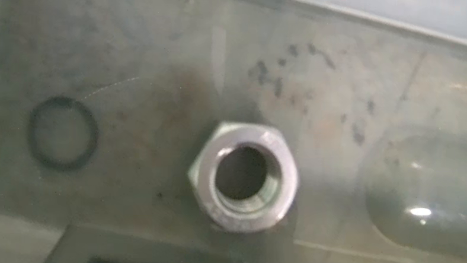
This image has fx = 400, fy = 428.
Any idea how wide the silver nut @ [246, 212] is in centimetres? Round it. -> About 2 cm.
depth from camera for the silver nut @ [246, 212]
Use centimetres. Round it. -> About 9 cm.
